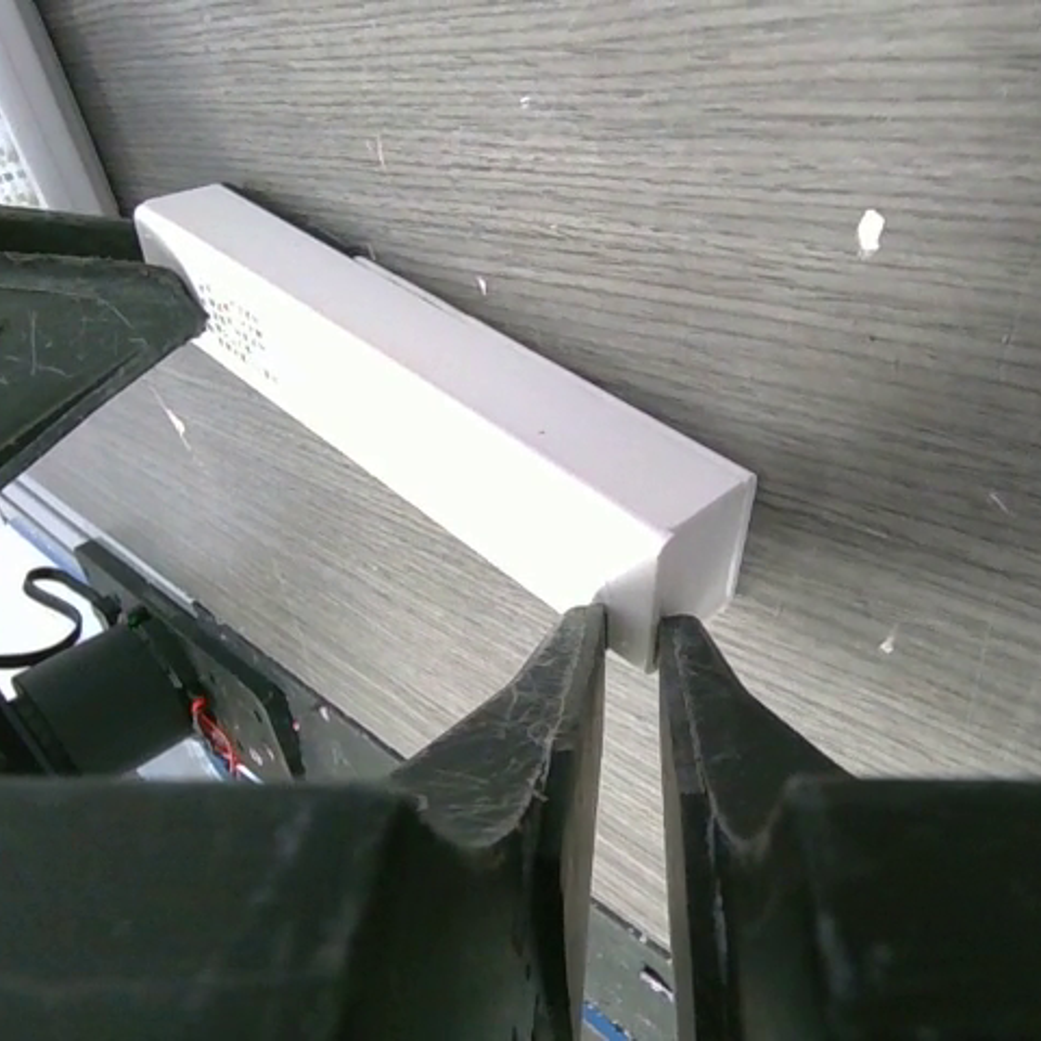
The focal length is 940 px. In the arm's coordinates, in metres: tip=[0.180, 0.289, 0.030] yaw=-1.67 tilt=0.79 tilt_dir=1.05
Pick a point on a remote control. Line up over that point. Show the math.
Remote control: at (40, 185)
Spot straight below the gripper: (715, 571)
Error right in the picture ≈ -0.209 m
Error up in the picture ≈ 0.036 m
Picture right, in the arm's axes = (cos(yaw), sin(yaw)) = (cos(-1.67), sin(-1.67)) = (-0.099, -0.995)
Picture up, in the arm's axes = (-sin(yaw), cos(yaw)) = (0.995, -0.099)
Move = error right * picture right + error up * picture up = -0.209 * (-0.099, -0.995) + 0.036 * (0.995, -0.099) = (0.057, 0.204) m
Target = tip + move = (0.180, 0.289) + (0.057, 0.204) = (0.237, 0.493) m
Distance to move = sqrt(0.057^2 + 0.204^2) = 0.212 m
Lined up already (within 0.02 m)? 0.212 >= 0.02, so no
